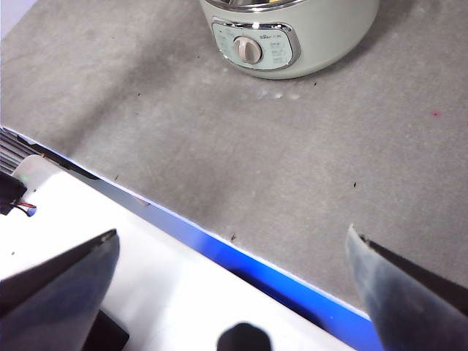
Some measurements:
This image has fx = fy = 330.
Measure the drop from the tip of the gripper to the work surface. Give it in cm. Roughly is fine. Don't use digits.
Twenty-six centimetres

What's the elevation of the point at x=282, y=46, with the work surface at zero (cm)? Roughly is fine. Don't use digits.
Nine centimetres

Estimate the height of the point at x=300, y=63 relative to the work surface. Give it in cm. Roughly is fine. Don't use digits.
Five centimetres

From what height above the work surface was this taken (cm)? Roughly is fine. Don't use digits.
Thirty-nine centimetres

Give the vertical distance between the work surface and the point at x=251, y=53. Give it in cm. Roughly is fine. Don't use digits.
Eight centimetres

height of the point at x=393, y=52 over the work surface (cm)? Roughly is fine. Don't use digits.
Zero centimetres

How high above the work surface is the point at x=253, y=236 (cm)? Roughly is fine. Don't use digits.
Zero centimetres

